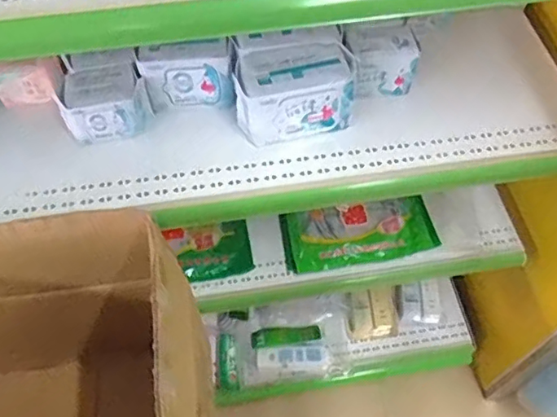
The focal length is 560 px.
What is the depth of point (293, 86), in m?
0.74
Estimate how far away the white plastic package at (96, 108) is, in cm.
79.7
